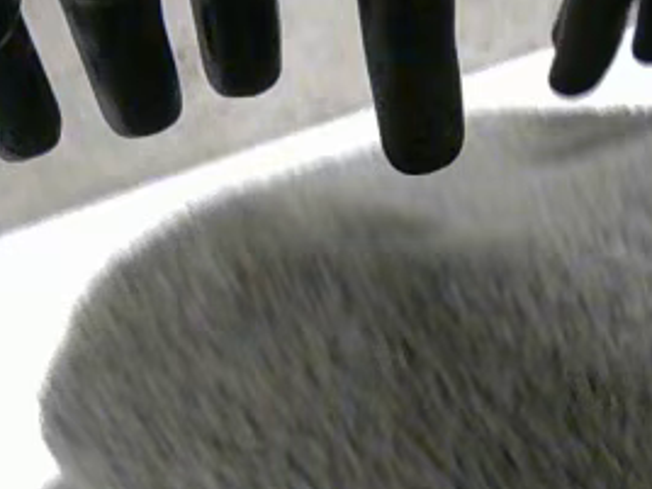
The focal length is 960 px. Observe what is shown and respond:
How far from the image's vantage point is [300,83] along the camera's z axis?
2.499 ft

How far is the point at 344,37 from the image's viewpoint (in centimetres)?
77.9

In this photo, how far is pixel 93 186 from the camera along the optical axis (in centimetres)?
68.1

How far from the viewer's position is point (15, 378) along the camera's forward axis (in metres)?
0.432

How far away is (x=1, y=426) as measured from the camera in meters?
0.391

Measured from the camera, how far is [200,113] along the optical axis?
2.362 ft

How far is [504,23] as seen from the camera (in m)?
0.867
